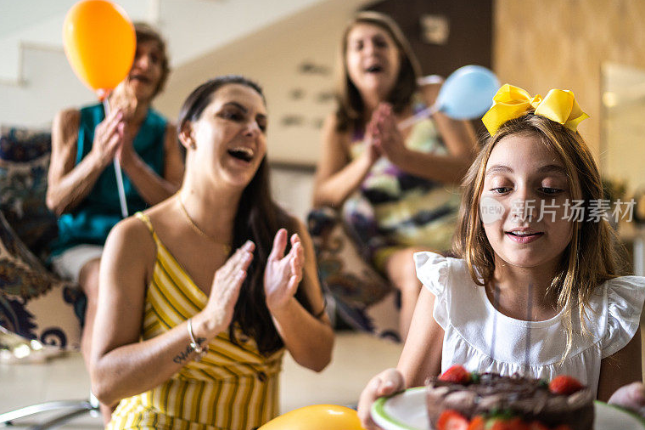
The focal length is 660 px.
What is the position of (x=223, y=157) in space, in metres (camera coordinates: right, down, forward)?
(-0.16, -0.09, 1.04)

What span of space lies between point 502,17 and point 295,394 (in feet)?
8.39

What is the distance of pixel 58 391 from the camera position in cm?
211

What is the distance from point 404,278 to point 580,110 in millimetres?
983

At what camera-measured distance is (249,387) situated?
1.05 metres

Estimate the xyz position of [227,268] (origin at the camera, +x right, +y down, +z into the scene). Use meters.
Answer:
(-0.12, 0.07, 0.87)

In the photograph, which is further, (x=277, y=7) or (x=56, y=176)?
(x=277, y=7)

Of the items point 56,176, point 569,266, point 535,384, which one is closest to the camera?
point 535,384

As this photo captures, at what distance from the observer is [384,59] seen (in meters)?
1.86

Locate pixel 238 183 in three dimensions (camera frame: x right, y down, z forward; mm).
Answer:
(-133, -51, 1050)

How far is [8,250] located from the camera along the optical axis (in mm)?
1454

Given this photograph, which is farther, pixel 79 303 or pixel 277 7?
pixel 277 7

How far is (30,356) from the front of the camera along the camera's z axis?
98.8 inches

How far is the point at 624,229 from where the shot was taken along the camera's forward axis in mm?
773

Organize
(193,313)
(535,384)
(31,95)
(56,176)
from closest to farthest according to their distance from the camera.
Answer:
(535,384), (193,313), (56,176), (31,95)

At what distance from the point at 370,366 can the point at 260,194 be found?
1.38 metres

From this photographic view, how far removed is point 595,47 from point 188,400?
355 cm

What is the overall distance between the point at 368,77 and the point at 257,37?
995 millimetres

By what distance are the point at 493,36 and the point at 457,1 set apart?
284 mm

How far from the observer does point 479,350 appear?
2.33 ft

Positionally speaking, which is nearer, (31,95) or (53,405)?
(53,405)

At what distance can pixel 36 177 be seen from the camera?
1670mm

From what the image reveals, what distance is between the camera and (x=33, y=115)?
2161 millimetres
